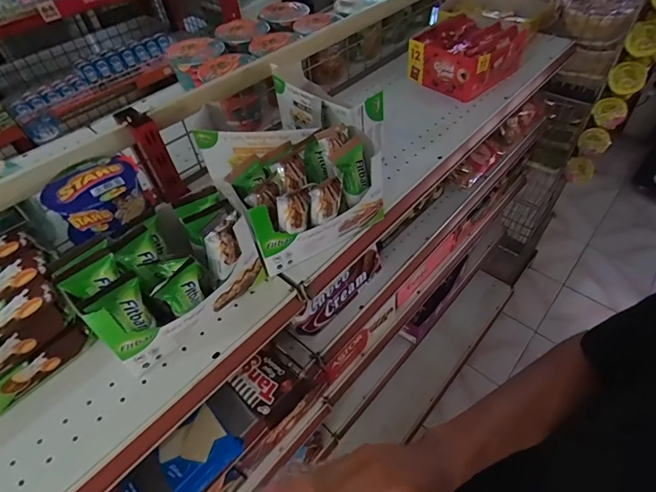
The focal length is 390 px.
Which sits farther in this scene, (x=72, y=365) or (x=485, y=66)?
(x=485, y=66)

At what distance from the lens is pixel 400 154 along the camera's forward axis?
26.02 inches

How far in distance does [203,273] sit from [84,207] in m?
0.16

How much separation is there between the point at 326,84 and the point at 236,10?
1112 millimetres

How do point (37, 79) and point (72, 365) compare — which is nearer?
point (72, 365)

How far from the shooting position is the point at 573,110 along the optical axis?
1088mm

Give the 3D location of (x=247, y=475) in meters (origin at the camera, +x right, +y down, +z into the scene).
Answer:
(-0.142, 0.407, 0.722)

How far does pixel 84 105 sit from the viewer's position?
5.082 ft

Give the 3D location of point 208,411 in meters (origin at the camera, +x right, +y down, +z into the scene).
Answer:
(-0.165, 0.230, 0.567)

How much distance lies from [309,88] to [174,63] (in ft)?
0.84

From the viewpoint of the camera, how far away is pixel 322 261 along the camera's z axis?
526mm

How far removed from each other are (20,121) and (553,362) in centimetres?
174.4

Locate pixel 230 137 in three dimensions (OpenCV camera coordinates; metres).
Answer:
(-0.132, -0.149, 0.542)

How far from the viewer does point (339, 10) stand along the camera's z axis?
2.667ft

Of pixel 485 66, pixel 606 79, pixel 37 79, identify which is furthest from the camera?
pixel 37 79

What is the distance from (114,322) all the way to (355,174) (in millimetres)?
298

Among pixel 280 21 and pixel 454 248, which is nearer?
pixel 280 21

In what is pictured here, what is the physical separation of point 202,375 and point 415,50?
2.270 feet

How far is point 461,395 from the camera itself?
4.871 ft

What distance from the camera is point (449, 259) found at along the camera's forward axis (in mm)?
1018

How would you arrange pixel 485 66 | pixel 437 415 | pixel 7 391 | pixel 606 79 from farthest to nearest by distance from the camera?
pixel 437 415, pixel 606 79, pixel 485 66, pixel 7 391

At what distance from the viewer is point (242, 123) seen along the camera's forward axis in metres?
0.73

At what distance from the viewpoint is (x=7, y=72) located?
1609 millimetres
